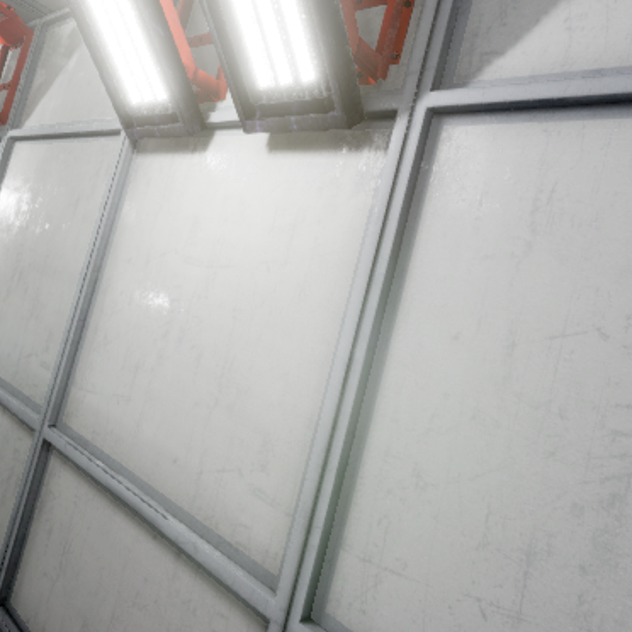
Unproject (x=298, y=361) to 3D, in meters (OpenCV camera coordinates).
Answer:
(-0.07, 0.17, 2.14)

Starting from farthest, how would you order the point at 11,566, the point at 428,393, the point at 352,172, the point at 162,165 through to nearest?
1. the point at 11,566
2. the point at 162,165
3. the point at 352,172
4. the point at 428,393

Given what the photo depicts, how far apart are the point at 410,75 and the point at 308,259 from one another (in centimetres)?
80

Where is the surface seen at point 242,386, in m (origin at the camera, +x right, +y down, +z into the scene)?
(-0.31, 0.29, 2.31)

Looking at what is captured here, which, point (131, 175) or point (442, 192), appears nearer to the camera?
point (442, 192)

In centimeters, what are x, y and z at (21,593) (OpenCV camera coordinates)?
(-163, 152, 312)

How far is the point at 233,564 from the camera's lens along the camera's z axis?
215 cm

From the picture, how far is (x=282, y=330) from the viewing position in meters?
2.22

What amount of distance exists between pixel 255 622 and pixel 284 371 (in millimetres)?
908

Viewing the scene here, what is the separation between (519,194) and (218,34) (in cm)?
135

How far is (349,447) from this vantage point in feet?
6.29

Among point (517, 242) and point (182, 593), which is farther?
point (182, 593)

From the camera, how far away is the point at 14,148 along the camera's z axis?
4436 mm

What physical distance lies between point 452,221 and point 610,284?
53 cm

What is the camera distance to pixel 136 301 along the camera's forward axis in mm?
2911

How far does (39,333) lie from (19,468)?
0.83m

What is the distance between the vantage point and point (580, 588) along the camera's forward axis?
1445mm

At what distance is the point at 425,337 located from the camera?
1817 millimetres

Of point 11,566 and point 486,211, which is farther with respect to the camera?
point 11,566

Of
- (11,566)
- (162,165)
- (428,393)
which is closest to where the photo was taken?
(428,393)

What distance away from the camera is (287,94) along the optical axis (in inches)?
82.7

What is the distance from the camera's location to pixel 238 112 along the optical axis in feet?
7.56

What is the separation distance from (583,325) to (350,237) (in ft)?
2.91
